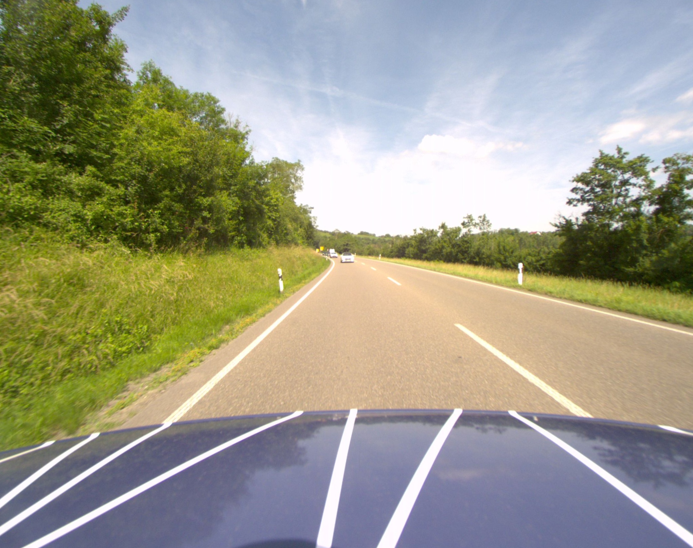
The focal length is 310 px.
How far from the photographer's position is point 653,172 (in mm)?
24347

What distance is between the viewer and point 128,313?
6.40 metres

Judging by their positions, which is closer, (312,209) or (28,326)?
(28,326)

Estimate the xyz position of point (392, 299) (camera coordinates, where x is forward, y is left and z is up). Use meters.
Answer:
(10.76, -1.61, -0.87)

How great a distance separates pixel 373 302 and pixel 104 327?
692 cm

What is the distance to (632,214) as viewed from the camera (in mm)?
23533

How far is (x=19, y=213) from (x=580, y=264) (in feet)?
128

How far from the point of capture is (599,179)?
1044 inches

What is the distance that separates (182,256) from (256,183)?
798 cm

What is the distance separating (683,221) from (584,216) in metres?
6.14

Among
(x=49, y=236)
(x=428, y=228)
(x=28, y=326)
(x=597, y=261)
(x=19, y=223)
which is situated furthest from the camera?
(x=428, y=228)

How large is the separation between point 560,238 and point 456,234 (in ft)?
74.7

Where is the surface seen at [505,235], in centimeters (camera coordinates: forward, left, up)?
(4298, -2256, 544)

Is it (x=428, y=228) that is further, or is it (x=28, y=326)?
(x=428, y=228)

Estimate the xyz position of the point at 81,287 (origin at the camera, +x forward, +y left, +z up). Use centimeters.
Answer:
(659, 548, -25)

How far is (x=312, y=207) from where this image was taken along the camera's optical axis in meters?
64.5

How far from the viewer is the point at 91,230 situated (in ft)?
28.3

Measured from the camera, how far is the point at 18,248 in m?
6.65

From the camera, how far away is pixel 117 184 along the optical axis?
9.39 m

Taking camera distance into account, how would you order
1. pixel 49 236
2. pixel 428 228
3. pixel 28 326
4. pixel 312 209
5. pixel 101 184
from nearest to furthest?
1. pixel 28 326
2. pixel 49 236
3. pixel 101 184
4. pixel 312 209
5. pixel 428 228

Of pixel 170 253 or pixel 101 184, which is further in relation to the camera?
pixel 170 253

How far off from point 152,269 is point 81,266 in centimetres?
203

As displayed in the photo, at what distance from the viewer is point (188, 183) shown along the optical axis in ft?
40.6
